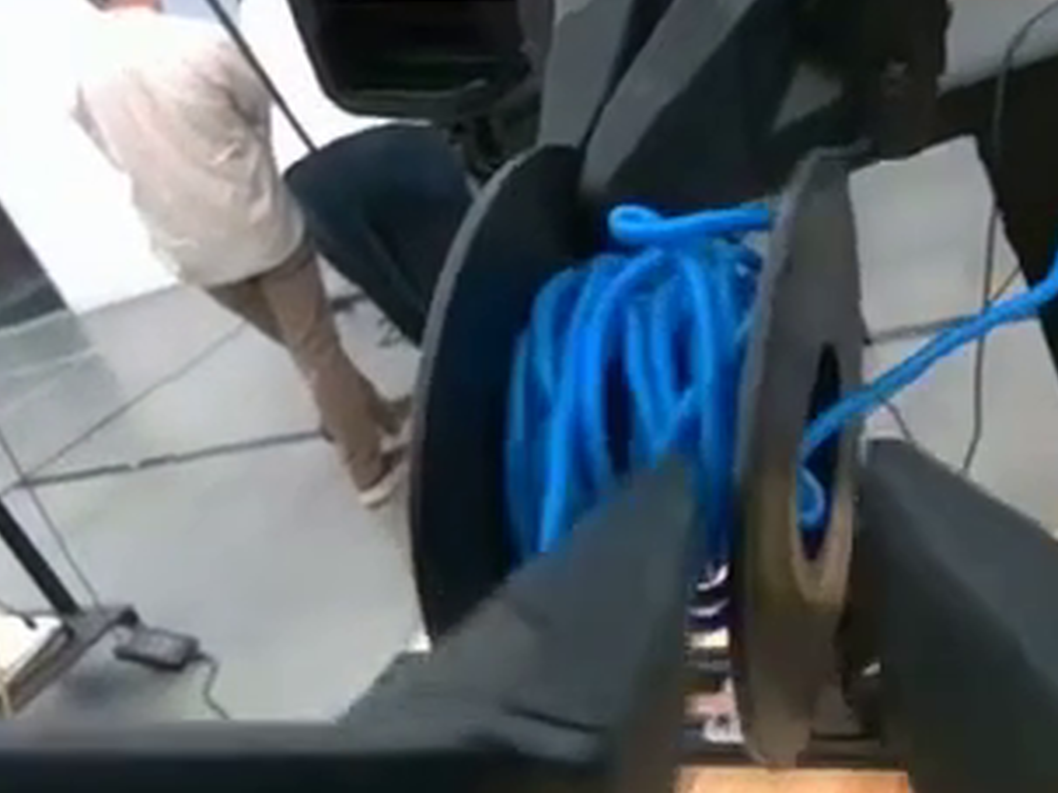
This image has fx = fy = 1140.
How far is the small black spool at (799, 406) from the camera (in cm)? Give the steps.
Physical size ~ 6.1 cm
Endpoints: (779, 764), (814, 157)
Size in the image = sqrt((814 - 779)**2 + (764 - 157)**2) = 608 px
Depth = focal length * physical size / size in the image = 1140 * 6.1 / 608 = 11.4 cm
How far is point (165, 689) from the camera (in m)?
2.669
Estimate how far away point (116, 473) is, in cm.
416.3
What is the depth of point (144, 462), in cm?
408.9
